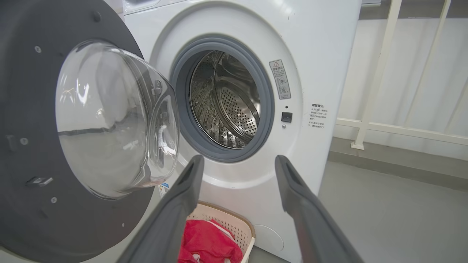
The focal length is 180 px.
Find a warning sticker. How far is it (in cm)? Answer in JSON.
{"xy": [280, 79], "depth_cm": 37.4}
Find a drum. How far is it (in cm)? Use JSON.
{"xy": [226, 106], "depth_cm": 83.3}
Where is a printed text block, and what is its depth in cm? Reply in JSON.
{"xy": [317, 111], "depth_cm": 34.2}
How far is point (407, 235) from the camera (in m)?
0.593
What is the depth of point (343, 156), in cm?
100.3
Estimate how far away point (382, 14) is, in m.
0.845
